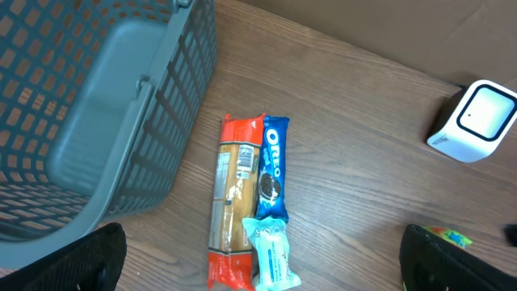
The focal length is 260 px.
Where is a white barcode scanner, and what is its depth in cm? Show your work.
Pixel: (477, 121)
Edges: (454, 158), (495, 83)
Size in pixels = √((495 − 454)² + (158 − 83)²) = 85 px
Actual size ≈ 14.4 cm
Distance from the camera = focal length × actual size / size in pixels = 260 × 14.4 / 85 = 44.0 cm
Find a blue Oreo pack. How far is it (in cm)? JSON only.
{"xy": [271, 165], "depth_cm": 46.3}
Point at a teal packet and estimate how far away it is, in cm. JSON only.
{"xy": [271, 255], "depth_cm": 41.4}
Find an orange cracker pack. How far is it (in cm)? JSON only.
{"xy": [230, 203], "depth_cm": 43.0}
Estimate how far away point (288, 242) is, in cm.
46.3
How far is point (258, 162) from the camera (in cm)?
47.0
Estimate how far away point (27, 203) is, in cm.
32.3
